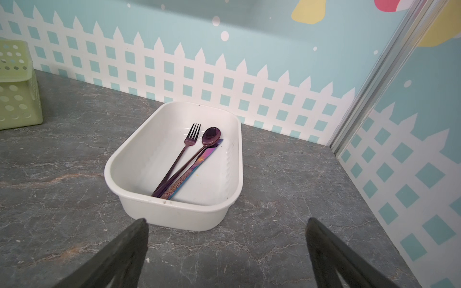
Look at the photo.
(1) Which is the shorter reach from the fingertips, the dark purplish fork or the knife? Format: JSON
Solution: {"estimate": "knife"}
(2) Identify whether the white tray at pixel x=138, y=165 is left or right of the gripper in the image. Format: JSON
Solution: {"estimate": "left"}
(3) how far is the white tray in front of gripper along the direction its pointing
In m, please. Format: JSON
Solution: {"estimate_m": 0.143}
